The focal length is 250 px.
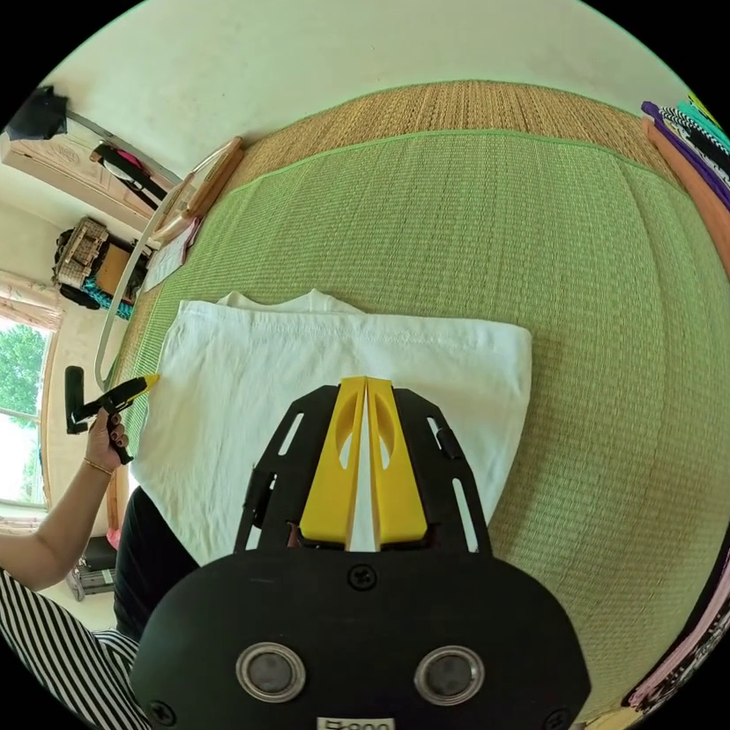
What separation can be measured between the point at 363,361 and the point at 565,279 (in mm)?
217

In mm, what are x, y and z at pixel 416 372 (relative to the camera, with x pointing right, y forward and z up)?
(46, 220, -7)

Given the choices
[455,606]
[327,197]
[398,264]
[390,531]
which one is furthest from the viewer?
[327,197]

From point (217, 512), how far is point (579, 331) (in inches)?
19.32

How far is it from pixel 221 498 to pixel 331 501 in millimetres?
335

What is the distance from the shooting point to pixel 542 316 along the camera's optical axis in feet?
0.625

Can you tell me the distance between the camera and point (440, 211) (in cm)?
26.2

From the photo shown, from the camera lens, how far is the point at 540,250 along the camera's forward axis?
0.663 ft

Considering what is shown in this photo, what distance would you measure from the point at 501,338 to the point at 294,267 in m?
0.289

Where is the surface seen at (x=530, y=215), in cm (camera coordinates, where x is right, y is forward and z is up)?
(18.1, 21.3, 16.9)

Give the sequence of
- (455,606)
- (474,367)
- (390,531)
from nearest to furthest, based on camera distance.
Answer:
1. (455,606)
2. (390,531)
3. (474,367)

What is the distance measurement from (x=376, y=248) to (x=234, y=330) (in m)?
0.245

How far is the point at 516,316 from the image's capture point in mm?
201

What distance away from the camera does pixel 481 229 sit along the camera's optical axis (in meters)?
0.234

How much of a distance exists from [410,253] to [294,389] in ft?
0.666

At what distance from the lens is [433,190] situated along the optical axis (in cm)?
27.3

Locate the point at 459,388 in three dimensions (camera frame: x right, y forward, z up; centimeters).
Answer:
(8.0, 20.0, -1.9)

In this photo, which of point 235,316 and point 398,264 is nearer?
point 398,264

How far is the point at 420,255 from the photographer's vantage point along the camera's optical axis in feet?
0.850

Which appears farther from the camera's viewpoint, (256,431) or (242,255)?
(242,255)

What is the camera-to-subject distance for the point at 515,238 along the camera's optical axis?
216mm

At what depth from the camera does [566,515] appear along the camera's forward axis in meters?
0.139
